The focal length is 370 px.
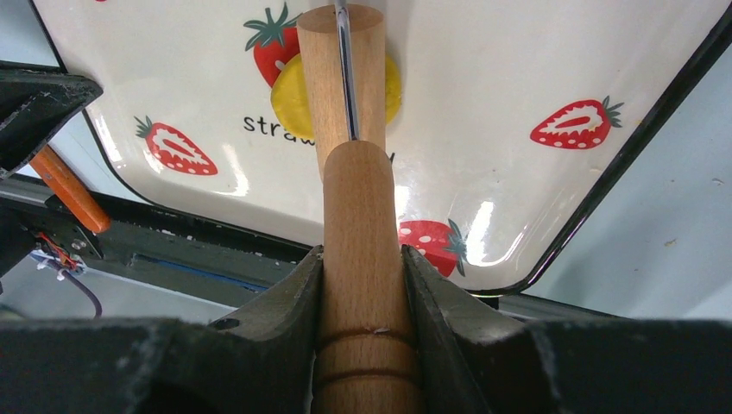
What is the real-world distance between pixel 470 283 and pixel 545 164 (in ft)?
0.407

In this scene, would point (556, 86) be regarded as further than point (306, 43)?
Yes

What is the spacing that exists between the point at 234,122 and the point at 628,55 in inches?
9.23

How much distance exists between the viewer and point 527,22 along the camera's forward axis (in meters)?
0.174

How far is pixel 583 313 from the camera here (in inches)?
12.44

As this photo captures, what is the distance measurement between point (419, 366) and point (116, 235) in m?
0.426

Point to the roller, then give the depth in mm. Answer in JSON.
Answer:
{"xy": [341, 78], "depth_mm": 168}

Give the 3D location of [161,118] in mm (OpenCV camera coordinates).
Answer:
(-154, -67, 275)

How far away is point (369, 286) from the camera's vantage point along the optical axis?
10.9cm

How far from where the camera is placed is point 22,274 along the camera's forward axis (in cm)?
55.5

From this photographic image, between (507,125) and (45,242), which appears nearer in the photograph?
(507,125)

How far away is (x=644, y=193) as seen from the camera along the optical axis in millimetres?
224

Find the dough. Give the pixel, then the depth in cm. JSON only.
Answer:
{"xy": [289, 102], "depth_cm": 22.6}

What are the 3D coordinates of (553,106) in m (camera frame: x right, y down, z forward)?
(0.100, -0.055, 0.199)

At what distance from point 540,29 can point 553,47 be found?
0.036 ft

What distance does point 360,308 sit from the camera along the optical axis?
10.4 cm

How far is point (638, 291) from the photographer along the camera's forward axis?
28.1 centimetres

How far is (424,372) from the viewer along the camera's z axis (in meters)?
0.101

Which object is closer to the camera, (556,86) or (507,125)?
(556,86)
